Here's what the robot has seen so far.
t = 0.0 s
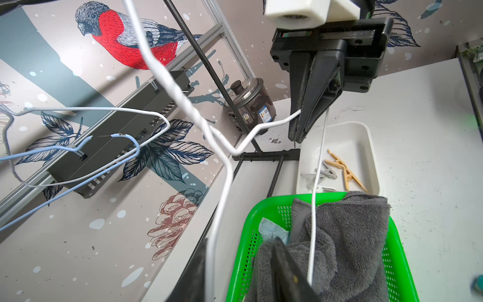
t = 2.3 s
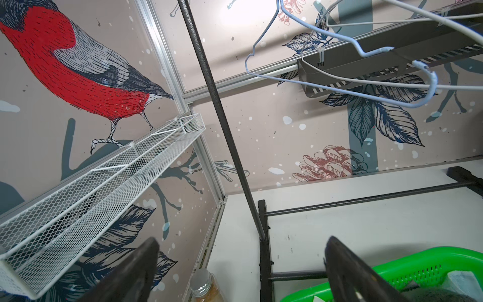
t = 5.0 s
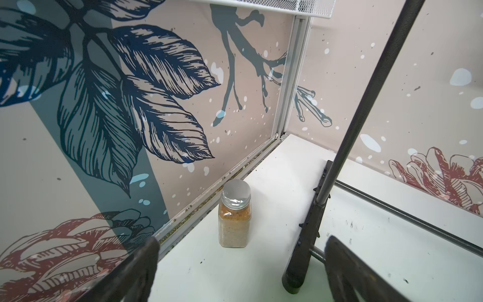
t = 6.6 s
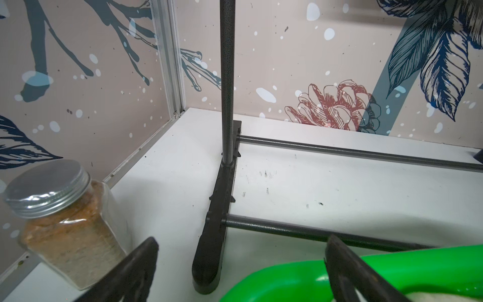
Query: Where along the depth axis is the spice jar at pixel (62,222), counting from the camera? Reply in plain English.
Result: The spice jar at pixel (62,222) is at a depth of 0.124 meters.
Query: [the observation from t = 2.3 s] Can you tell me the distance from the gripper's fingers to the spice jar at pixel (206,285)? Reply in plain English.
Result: Distance from the claw tips to the spice jar at pixel (206,285) is estimated at 0.314 meters.
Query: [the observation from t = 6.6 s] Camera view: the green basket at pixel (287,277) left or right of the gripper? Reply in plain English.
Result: Relative to the gripper, the green basket at pixel (287,277) is on the right.
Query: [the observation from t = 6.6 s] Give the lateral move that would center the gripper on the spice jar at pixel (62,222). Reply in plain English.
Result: Lining my fingers up with the spice jar at pixel (62,222) takes a sideways move of 0.130 meters left.
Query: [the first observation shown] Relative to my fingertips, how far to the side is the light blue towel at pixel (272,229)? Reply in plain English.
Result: Measured left/right from the fingertips, the light blue towel at pixel (272,229) sits 0.072 meters right.
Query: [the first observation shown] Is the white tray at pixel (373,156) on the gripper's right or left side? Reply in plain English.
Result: To bring the tool in line with the white tray at pixel (373,156), nudge it right.
